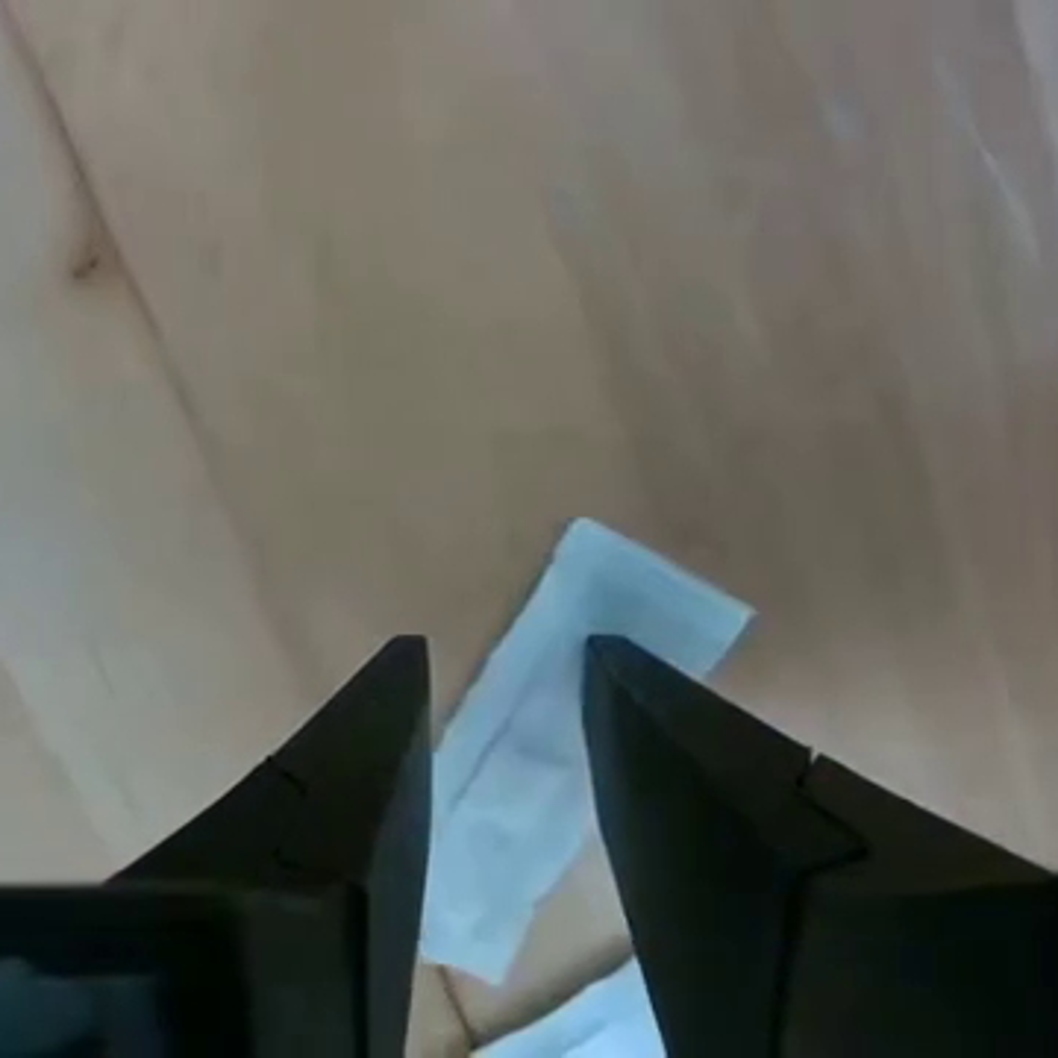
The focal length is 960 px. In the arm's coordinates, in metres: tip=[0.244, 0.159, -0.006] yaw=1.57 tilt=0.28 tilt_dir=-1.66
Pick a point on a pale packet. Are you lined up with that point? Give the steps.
Pale packet: at (539, 745)
Spot straight below the gripper: (534, 688)
Offset right in the image ≈ 0.001 m
Offset up in the image ≈ -0.008 m
Image right, in the arm's axes = (cos(yaw), sin(yaw)) = (cos(1.57), sin(1.57)) = (0.001, 1.000)
Image up, in the arm's axes = (-sin(yaw), cos(yaw)) = (-1.000, 0.001)
Move = offset right × image right + offset up × image up = 0.001 × (0.001, 1.000) + (-0.008) × (-1.000, 0.001) = (0.008, 0.001) m
New position = tip + move = (0.244, 0.159) + (0.008, 0.001) = (0.252, 0.160) m
Distance to move = √(0.008² + 0.001²) = 0.008 m
Lined up (within 0.02 m)? 0.008 < 0.02, so yes
